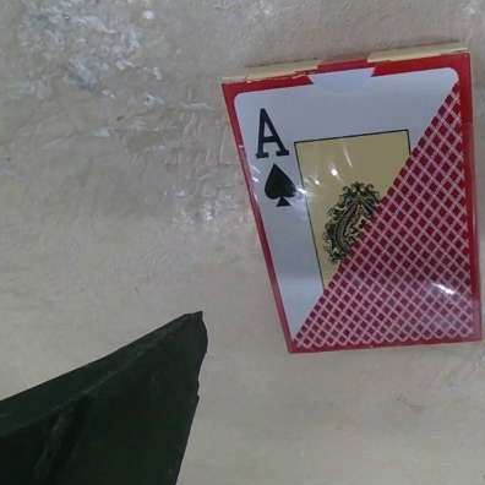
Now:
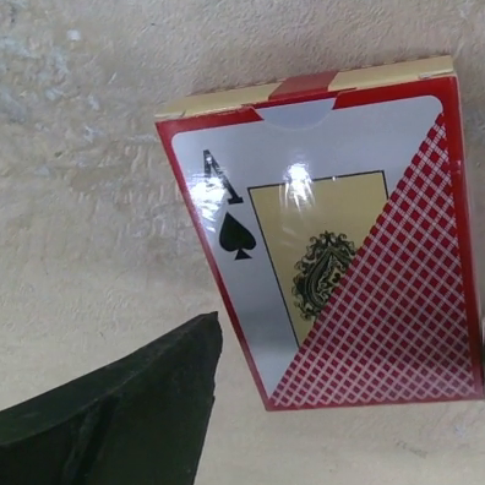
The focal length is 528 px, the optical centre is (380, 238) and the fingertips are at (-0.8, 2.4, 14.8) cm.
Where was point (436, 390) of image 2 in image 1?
[440, 331]
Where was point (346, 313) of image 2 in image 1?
[368, 257]
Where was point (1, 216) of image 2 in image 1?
[59, 174]
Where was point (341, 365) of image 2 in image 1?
[359, 307]
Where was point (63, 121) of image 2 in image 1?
[128, 89]
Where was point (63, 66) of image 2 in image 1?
[134, 41]
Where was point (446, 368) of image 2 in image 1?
[450, 309]
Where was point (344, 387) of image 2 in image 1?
[360, 328]
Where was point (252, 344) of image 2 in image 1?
[283, 286]
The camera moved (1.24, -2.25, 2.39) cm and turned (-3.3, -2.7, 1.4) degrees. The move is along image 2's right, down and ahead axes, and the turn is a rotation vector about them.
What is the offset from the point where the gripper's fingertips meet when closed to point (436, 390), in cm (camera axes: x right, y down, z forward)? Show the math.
Same point in image 1: (440, 331)
Lens distortion: small
Without the rotation = (440, 331) rotated by (3.3, 2.7, -1.4) degrees = (467, 299)
Shift in y = 299 - 390 = -91 px
Pixels from centre = 299 - 238 = 61 px
Depth = (focal length * move down - pixels from centre * move ahead) / shift = (528 * (-2.25) - 61 * 2.39) / (-91) = (-1188 - 145.79) / (-91) = -1333.79 / (-91) = 14.7 cm
Right of the camera = (x - centre x) * depth / focal length = (436 - 380) * 14.7 / 528 = 1.6 cm
Down from the camera = (y - centre y) * depth / focal length = (390 - 238) * 14.7 / 528 = 4.2 cm
From the fingertips = (right, down, depth) - fingertips = (1.6, 4.2, 14.7) - (-0.8, 2.4, 14.8) = (2.4, 1.8, -0.1) cm
Would closing now pinch that exact spot? maybe
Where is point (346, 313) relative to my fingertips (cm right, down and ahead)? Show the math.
Same point in image 1: (368, 257)
Lens distortion: small
Without the rotation = (368, 257) rotated by (3.3, 2.7, -1.4) degrees = (393, 227)
Shift in y = 227 - 313 = -86 px
Pixels from centre = 227 - 238 = -11 px
Depth = (focal length * move down - pixels from centre * move ahead) / shift = (528 * (-2.25) - (-11) * 2.39) / (-86) = (-1188 - (-26.29)) / (-86) = -1161.71 / (-86) = 13.5 cm
Right of the camera = (x - centre x) * depth / focal length = (346 - 380) * 13.5 / 528 = -0.9 cm
Down from the camera = (y - centre y) * depth / focal length = (313 - 238) * 13.5 / 528 = 1.9 cm
From the fingertips = (right, down, depth) - fingertips = (-0.9, 1.9, 13.5) - (-0.8, 2.4, 14.8) = (-0.1, -0.5, -1.3) cm
Would closing now pinch that exact spot? maybe
